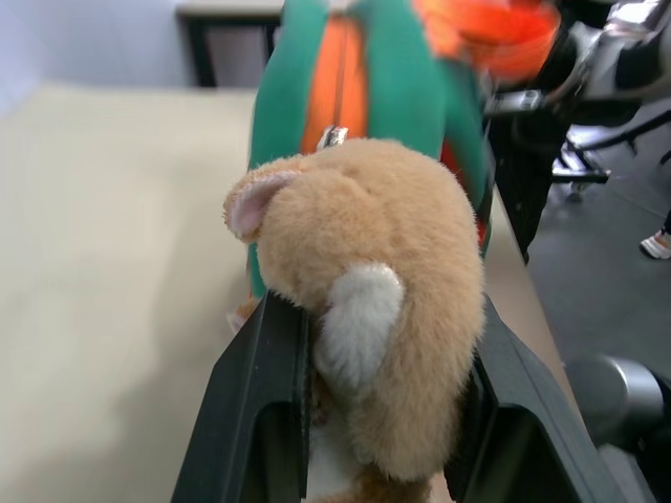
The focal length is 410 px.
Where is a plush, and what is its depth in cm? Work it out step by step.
Position in the image: (362, 227)
Edges: (325, 150), (442, 467)
Size in the image = √((442 - 325)² + (467 - 150)²) = 338 px
Physical size ≈ 5.8 cm
Depth = focal length · physical size / size in the image = 410 · 5.8 / 338 = 7.0 cm
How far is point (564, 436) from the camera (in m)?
0.056
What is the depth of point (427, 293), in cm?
6.1
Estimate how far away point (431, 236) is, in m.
0.064
